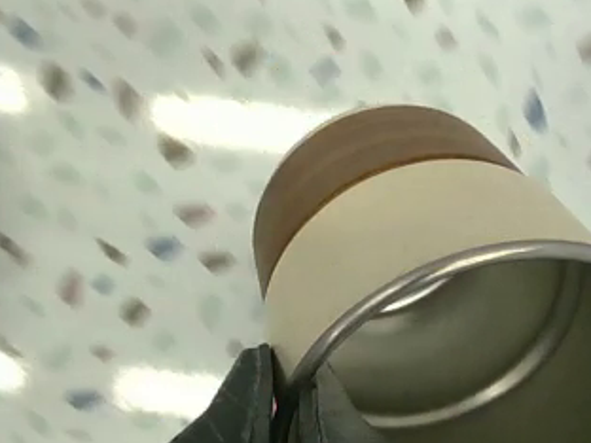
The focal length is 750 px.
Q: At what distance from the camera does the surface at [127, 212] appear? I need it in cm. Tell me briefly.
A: The surface at [127, 212] is at a depth of 43.9 cm.
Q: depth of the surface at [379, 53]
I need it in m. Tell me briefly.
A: The distance between the lens and the surface at [379, 53] is 0.451 m.
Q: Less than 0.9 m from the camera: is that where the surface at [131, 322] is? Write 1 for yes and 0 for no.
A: 1
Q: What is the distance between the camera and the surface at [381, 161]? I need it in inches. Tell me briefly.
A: In camera coordinates, the surface at [381, 161] has a depth of 5.9 in.
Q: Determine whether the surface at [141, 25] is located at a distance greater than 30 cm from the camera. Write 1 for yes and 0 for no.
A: 1
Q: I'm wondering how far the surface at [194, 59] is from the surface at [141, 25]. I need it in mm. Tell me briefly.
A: The distance of the surface at [141, 25] from the surface at [194, 59] is about 36 mm.
